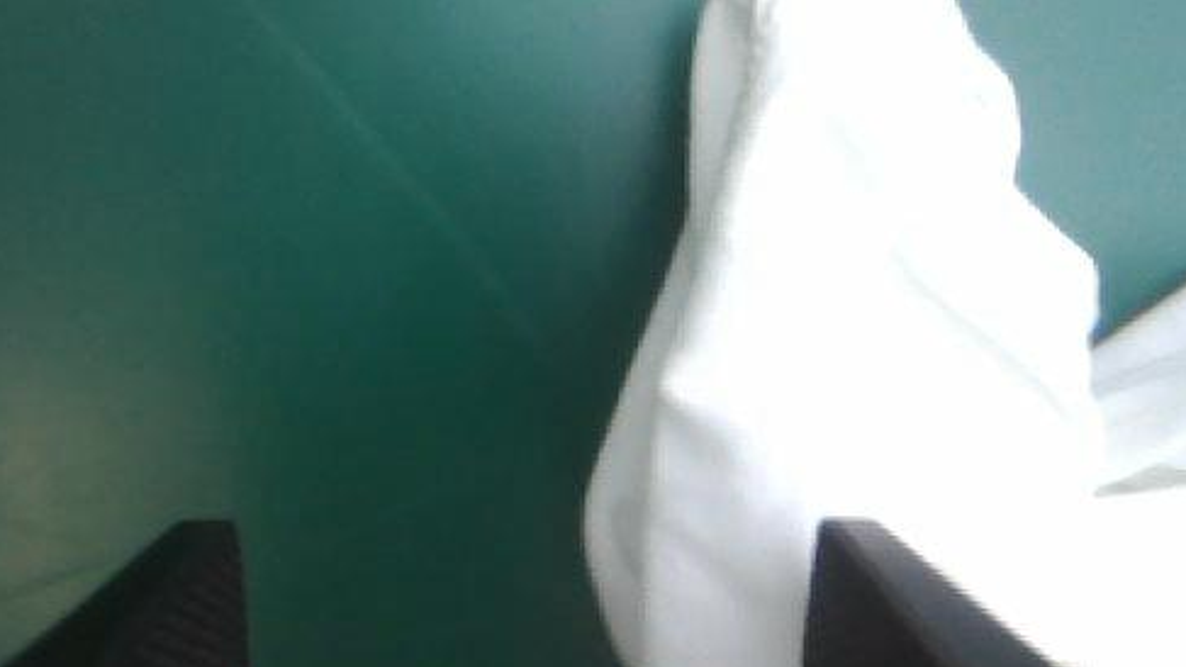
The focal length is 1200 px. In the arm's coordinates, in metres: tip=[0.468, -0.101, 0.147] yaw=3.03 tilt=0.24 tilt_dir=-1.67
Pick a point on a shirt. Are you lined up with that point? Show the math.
Shirt: pixel (851, 395)
Where the gripper would land: (534, 433)
Offset right in the image ≈ 0.038 m
Offset up in the image ≈ 0.015 m
Image right, in the arm's axes = (cos(yaw), sin(yaw)) = (cos(3.03), sin(3.03)) = (-0.994, 0.111)
Image up, in the arm's axes = (-sin(yaw), cos(yaw)) = (-0.111, -0.994)
Move = offset right * image right + offset up * image up = 0.038 * (-0.994, 0.111) + 0.015 * (-0.111, -0.994) = (-0.039, -0.011) m
Goal = tip + move = (0.468, -0.101) + (-0.039, -0.011) = (0.429, -0.112) m
Distance to move = sqrt((-0.039)^2 + (-0.011)^2) = 0.041 m
Lined up (within 0.02 m)? 0.041 >= 0.02, so no
